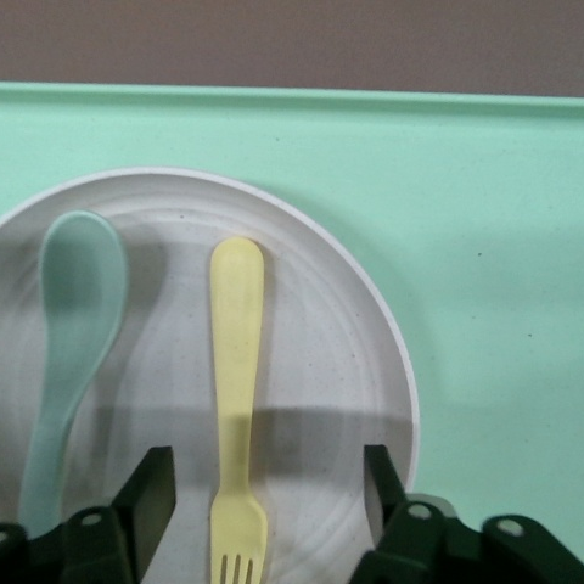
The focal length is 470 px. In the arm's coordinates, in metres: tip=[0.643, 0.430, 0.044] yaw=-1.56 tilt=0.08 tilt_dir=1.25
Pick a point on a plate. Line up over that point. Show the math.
Plate: at (336, 386)
Where the gripper would land: (280, 426)
Offset right in the picture ~ 0.023 m
Offset up in the picture ~ 0.018 m
Picture right, in the arm's axes = (cos(yaw), sin(yaw)) = (cos(-1.56), sin(-1.56)) = (0.011, -1.000)
Picture up, in the arm's axes = (-sin(yaw), cos(yaw)) = (1.000, 0.011)
Move = offset right * picture right + offset up * picture up = 0.023 * (0.011, -1.000) + 0.018 * (1.000, 0.011) = (0.018, -0.023) m
Goal = tip + move = (0.643, 0.430) + (0.018, -0.023) = (0.661, 0.407) m
Distance to move = sqrt(0.018**2 + (-0.023)**2) = 0.029 m
Lined up to begin with (within 0.02 m)? 0.029 >= 0.02, so no
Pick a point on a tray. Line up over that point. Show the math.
Tray: at (514, 225)
Where the gripper would land: (280, 426)
Offset right in the picture ~ 0.095 m
Offset up in the picture ~ 0.084 m
Picture right, in the arm's axes = (cos(yaw), sin(yaw)) = (cos(-1.56), sin(-1.56)) = (0.011, -1.000)
Picture up, in the arm's axes = (-sin(yaw), cos(yaw)) = (1.000, 0.011)
Move = offset right * picture right + offset up * picture up = 0.095 * (0.011, -1.000) + 0.084 * (1.000, 0.011) = (0.085, -0.094) m
Goal = tip + move = (0.643, 0.430) + (0.085, -0.094) = (0.728, 0.336) m
Distance to move = sqrt(0.085**2 + (-0.094)**2) = 0.127 m
Lined up to begin with (within 0.02 m)? 0.127 >= 0.02, so no
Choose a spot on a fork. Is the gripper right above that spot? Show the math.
Fork: at (239, 520)
Where the gripper would land: (280, 426)
Offset right in the picture ~ -0.018 m
Offset up in the picture ~ -0.040 m
Picture right, in the arm's axes = (cos(yaw), sin(yaw)) = (cos(-1.56), sin(-1.56)) = (0.011, -1.000)
Picture up, in the arm's axes = (-sin(yaw), cos(yaw)) = (1.000, 0.011)
Move = offset right * picture right + offset up * picture up = -0.018 * (0.011, -1.000) + (-0.040) * (1.000, 0.011) = (-0.040, 0.018) m
Goal = tip + move = (0.643, 0.430) + (-0.040, 0.018) = (0.603, 0.448) m
Distance to move = sqrt((-0.040)**2 + 0.018**2) = 0.044 m
Lined up (within 0.02 m)? 0.044 >= 0.02, so no
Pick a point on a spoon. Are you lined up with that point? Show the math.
Spoon: at (84, 273)
Where the gripper would land: (280, 426)
Offset right in the picture ~ -0.076 m
Offset up in the picture ~ 0.066 m
Picture right, in the arm's axes = (cos(yaw), sin(yaw)) = (cos(-1.56), sin(-1.56)) = (0.011, -1.000)
Picture up, in the arm's axes = (-sin(yaw), cos(yaw)) = (1.000, 0.011)
Move = offset right * picture right + offset up * picture up = -0.076 * (0.011, -1.000) + 0.066 * (1.000, 0.011) = (0.065, 0.077) m
Goal = tip + move = (0.643, 0.430) + (0.065, 0.077) = (0.708, 0.507) m
Distance to move = sqrt(0.065**2 + 0.077**2) = 0.101 m
Lined up (within 0.02 m)? 0.101 >= 0.02, so no
